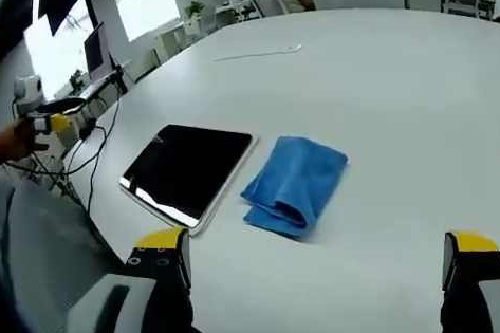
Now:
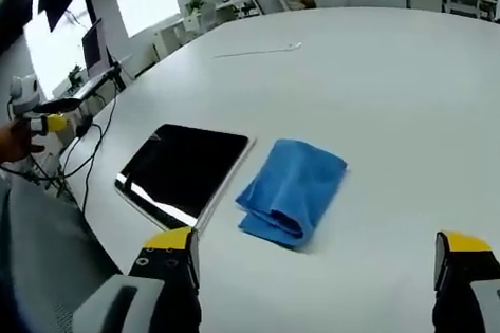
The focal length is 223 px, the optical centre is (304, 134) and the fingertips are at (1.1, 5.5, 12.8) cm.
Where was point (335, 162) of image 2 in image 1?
[336, 156]
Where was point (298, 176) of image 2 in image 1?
[300, 171]
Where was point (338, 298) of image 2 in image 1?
[342, 286]
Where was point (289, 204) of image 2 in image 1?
[292, 196]
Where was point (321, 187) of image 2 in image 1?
[323, 180]
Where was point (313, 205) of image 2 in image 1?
[315, 197]
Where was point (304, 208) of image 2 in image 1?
[307, 200]
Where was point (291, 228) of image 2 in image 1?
[294, 219]
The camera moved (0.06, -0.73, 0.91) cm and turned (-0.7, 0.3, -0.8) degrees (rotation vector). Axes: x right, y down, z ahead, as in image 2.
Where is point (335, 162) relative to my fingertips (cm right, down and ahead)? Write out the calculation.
Match in image 1: (336, 156)
Lens distortion: small
Corrected for the turn = (336, 156) rotated by (0.7, -0.3, 0.8) degrees = (334, 154)
Disparity in y = 154 - 162 = -8 px, too small to triangulate
Depth by eye: about 22.5 cm
Right of the camera = (x - centre x) * depth / focal length = (335 - 304) * 22.5 / 223 = 3.1 cm
Down from the camera = (y - centre y) * depth / focal length = (162 - 134) * 22.5 / 223 = 2.8 cm
Offset = (right, down, depth) - fingertips = (3.1, 2.8, 22.5) - (1.1, 5.5, 12.8) = (2.0, -2.7, 9.7) cm
Between the fingers? no
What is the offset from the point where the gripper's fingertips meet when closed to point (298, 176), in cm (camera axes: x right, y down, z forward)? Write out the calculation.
Match in image 1: (300, 171)
Lens distortion: small
Corrected for the turn = (300, 171) rotated by (0.7, -0.3, 0.8) degrees = (298, 168)
Disparity in y = 168 - 176 = -8 px, too small to triangulate
Depth by eye: about 20.8 cm
Right of the camera = (x - centre x) * depth / focal length = (298 - 304) * 20.8 / 223 = -0.6 cm
Down from the camera = (y - centre y) * depth / focal length = (176 - 134) * 20.8 / 223 = 3.9 cm
Offset = (right, down, depth) - fingertips = (-0.6, 3.9, 20.8) - (1.1, 5.5, 12.8) = (-1.7, -1.6, 8.0) cm
Between the fingers? no
